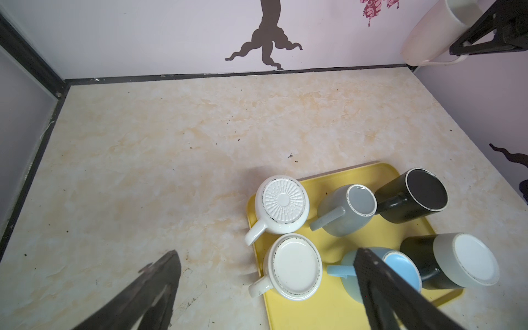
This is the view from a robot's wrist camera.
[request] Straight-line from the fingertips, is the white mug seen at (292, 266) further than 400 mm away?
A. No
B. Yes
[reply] A. No
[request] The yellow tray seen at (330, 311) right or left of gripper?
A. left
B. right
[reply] B. right
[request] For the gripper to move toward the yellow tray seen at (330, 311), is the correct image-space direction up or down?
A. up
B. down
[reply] B. down
